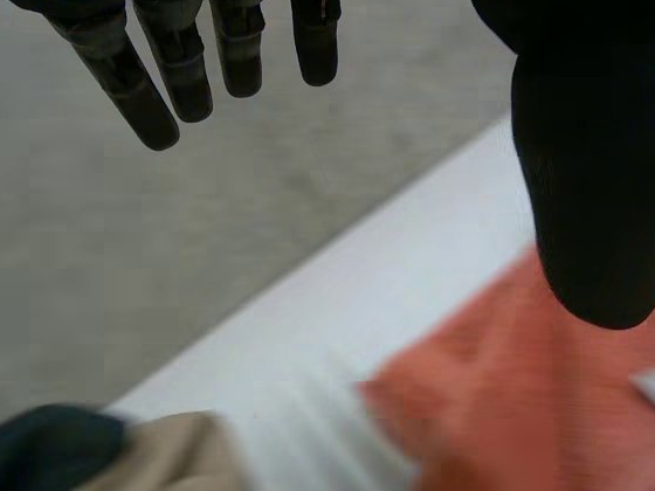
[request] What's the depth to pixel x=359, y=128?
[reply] Around 0.710 m.
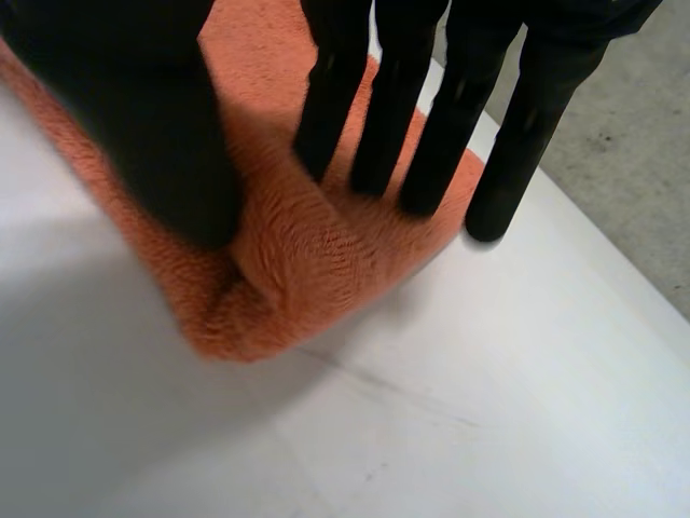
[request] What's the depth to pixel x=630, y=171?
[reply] Around 0.509 m.
